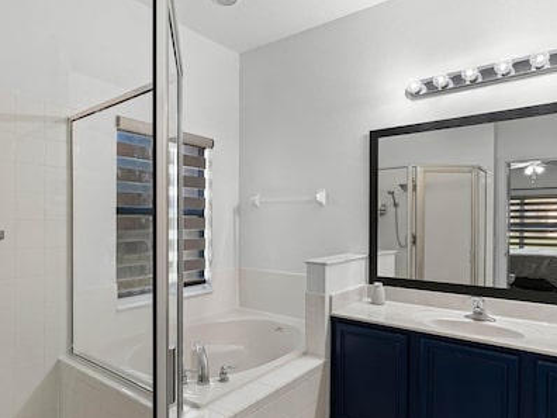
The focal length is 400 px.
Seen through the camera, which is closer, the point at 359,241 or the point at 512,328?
the point at 512,328

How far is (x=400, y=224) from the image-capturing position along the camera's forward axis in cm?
265

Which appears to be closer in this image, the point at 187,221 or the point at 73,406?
the point at 73,406

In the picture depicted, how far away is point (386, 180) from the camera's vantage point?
271 cm

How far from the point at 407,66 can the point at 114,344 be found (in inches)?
93.4

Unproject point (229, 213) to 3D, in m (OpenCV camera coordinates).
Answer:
(-0.42, 0.04, 3.29)

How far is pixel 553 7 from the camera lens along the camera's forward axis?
7.39ft

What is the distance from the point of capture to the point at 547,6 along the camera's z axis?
227 cm

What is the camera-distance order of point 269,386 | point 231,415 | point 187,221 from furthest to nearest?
1. point 187,221
2. point 269,386
3. point 231,415

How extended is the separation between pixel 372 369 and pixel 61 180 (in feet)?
5.93

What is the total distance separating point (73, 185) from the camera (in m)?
1.37

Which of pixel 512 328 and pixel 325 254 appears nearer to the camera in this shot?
pixel 512 328

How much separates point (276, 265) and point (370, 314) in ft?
3.44

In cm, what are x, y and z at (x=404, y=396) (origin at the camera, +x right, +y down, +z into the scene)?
(63, 96, 209)

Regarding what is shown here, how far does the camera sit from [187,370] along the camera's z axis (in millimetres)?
2001

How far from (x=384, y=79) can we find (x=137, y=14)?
185cm

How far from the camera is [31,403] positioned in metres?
1.27

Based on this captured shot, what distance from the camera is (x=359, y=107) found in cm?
285

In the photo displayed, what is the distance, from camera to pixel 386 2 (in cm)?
274

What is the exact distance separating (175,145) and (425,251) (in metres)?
1.74

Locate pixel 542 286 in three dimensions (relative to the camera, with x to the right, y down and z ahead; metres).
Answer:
(1.37, 0.41, 2.24)

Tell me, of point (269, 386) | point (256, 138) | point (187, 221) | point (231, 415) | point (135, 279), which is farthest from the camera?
point (256, 138)

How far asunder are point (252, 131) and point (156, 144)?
2223 mm
